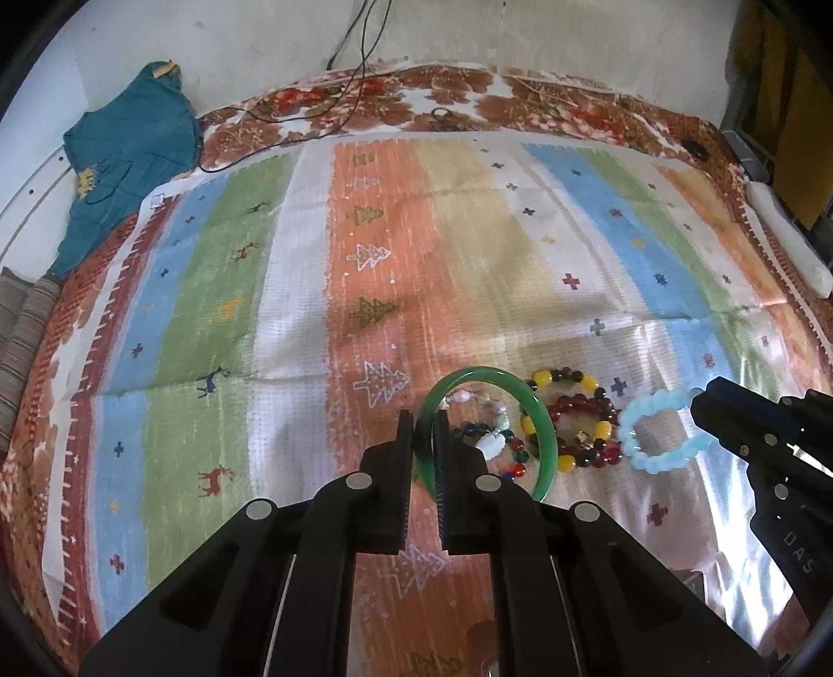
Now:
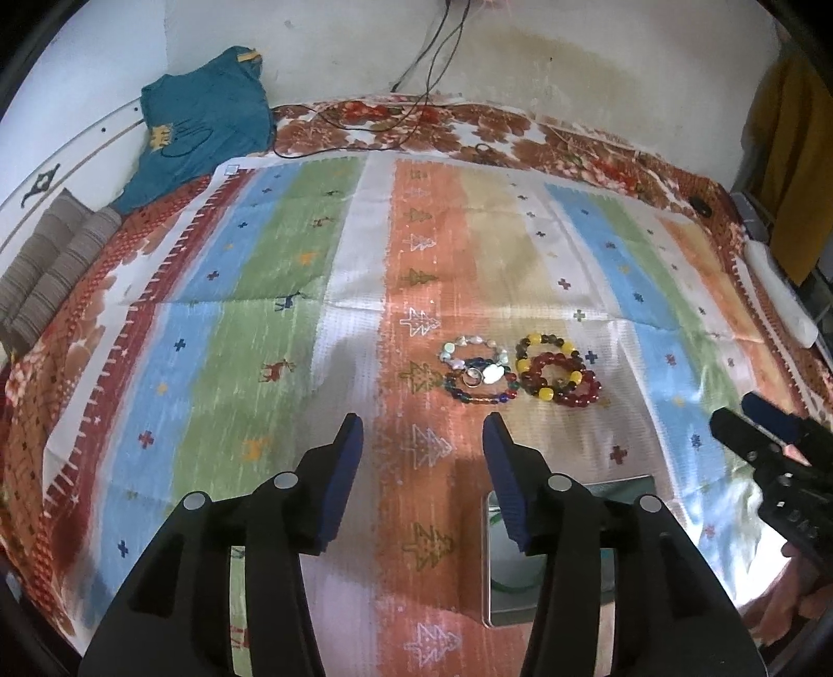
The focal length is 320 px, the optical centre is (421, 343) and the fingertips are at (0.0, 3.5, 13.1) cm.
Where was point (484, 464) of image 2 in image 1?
[488, 573]
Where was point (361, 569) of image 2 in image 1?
out of view
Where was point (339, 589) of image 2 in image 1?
out of view
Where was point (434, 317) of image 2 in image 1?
[401, 370]
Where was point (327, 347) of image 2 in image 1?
[264, 444]
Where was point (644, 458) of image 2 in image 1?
[688, 512]
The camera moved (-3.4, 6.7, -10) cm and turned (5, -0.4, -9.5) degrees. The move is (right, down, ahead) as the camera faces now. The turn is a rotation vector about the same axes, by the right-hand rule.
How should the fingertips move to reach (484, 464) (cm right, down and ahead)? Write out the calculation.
Match in image 1: (488, 573)
Lens distortion: too large to triangulate
Depth by eye ≈ 25.3 cm
Right of the camera ≈ 5.3 cm
Down from the camera ≈ 10.2 cm
From the fingertips = (right, down, depth) - fingertips = (5.3, 10.2, 25.3) - (0.0, 3.5, 13.1) = (5.3, 6.7, 12.2) cm
If I closed now, would that point be between the fingertips? no
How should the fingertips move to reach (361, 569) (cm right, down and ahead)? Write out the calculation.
Match in image 1: out of view, so can't triangulate
Depth by eye ≈ 18.4 cm
Right of the camera ≈ -4.3 cm
Down from the camera ≈ 16.1 cm
From the fingertips = (right, down, depth) - fingertips = (-4.3, 16.1, 18.4) - (0.0, 3.5, 13.1) = (-4.3, 12.6, 5.3) cm
If I closed now, would that point be between the fingertips? no
